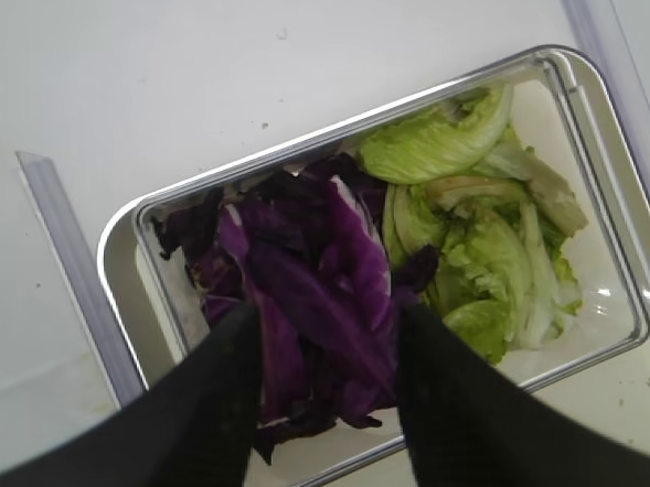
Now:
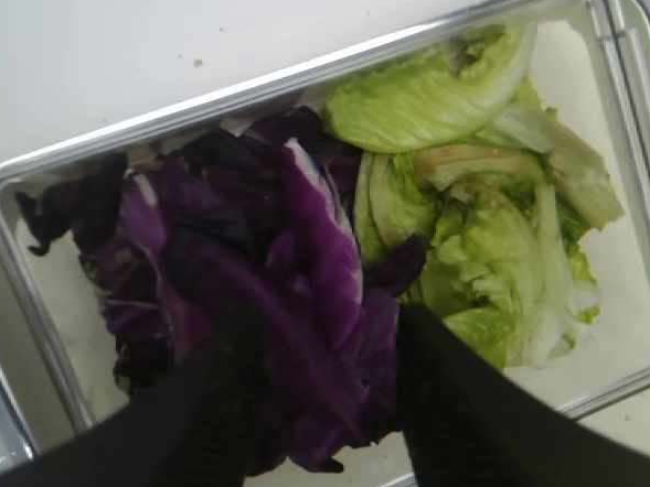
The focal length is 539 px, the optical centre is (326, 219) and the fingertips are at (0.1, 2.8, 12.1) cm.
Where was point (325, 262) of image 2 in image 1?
[362, 266]
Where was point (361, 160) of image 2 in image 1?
[386, 190]
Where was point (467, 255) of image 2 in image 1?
[470, 259]
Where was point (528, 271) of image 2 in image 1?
[518, 270]
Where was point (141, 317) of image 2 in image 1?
[229, 309]
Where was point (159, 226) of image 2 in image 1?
[243, 240]
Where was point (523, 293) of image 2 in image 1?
[515, 287]
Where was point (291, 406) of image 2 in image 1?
[341, 374]
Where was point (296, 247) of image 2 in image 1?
[340, 255]
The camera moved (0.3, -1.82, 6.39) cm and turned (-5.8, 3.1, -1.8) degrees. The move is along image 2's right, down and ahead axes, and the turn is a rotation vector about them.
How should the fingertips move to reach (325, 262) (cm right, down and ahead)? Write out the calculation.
Match in image 1: (362, 266)
Lens distortion: small
With the camera's turn undone = (362, 266) rotated by (5.8, -3.1, 1.8) degrees = (332, 212)
Parallax in y = 212 − 262 = -50 px
Pixels from centre = 212 − 219 = -7 px
Depth = (focal length × move down − pixels from centre × move ahead) / parallax = (539 × (-1.82) − (-7) × 6.39) / (-50) = (-980.98 − (-44.73)) / (-50) = -936.25 / (-50) = 18.7 cm
Right of the camera = (x − centre x) × depth / focal length = (325 − 326) × 18.7 / 539 = 0.0 cm
Down from the camera = (y − centre y) × depth / focal length = (262 − 219) × 18.7 / 539 = 1.5 cm
Offset = (right, down, depth) − fingertips = (0.0, 1.5, 18.7) − (0.1, 2.8, 12.1) = (-0.1, -1.3, 6.6) cm
Is that point where the fingertips would close? no
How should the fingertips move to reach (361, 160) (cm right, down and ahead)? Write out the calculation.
Match in image 1: (386, 190)
Lens distortion: small
With the camera's turn undone = (386, 190) rotated by (5.8, -3.1, 1.8) degrees = (359, 137)
Parallax in y = 137 − 160 = -23 px
Pixels from centre = 137 − 219 = -82 px
Depth = (focal length × move down − pixels from centre × move ahead) / parallax = (539 × (-1.82) − (-82) × 6.39) / (-23) = (-980.98 − (-523.98)) / (-23) = -457 / (-23) = 19.9 cm
Right of the camera = (x − centre x) × depth / focal length = (361 − 326) × 19.9 / 539 = 1.3 cm
Down from the camera = (y − centre y) × depth / focal length = (160 − 219) × 19.9 / 539 = -2.2 cm
Offset = (right, down, depth) − fingertips = (1.3, -2.2, 19.9) − (0.1, 2.8, 12.1) = (1.2, -5.0, 7.8) cm
Is that point where the fingertips would close? no
